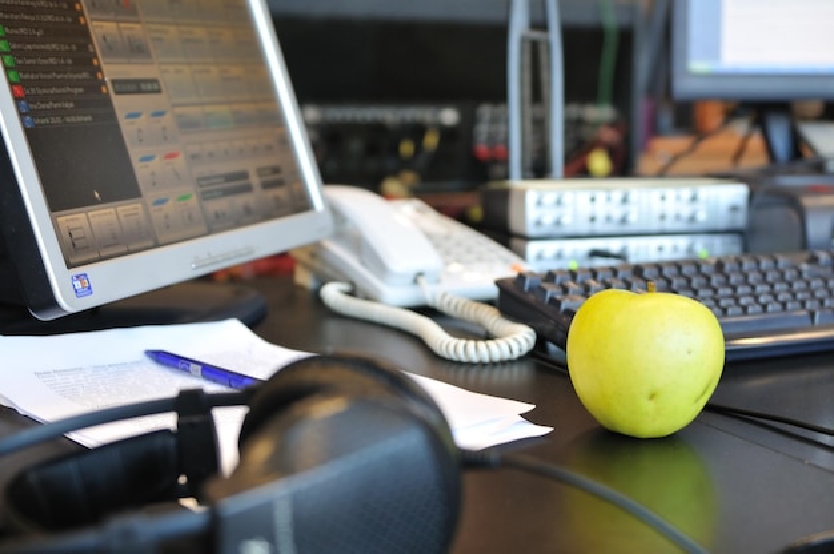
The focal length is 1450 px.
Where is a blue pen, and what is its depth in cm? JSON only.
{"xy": [203, 369], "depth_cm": 82.2}
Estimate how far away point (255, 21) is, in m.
1.062
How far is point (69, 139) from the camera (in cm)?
86.5
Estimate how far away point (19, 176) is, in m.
0.819
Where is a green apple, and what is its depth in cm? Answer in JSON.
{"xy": [644, 360], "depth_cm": 71.6}
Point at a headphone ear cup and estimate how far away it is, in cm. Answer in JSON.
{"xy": [345, 384], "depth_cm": 57.1}
